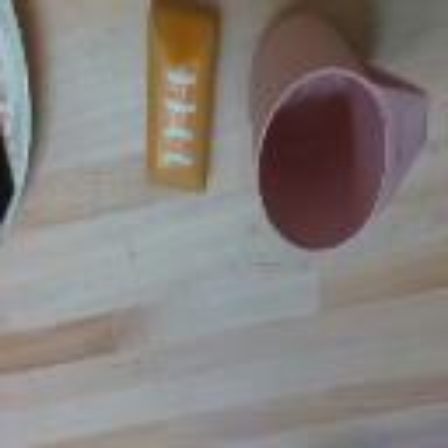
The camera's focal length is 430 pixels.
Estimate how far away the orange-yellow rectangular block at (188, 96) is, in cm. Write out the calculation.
Real size ≈ 4.3 cm
Edges: (148, 96), (211, 96)
Apparent size = 211 - 148 = 63 px
Distance from the camera = focal length · real size / apparent size = 430 · 4.3 / 63 = 29.3 cm
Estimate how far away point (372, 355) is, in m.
0.406
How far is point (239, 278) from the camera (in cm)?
37.4
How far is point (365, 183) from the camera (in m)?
0.259
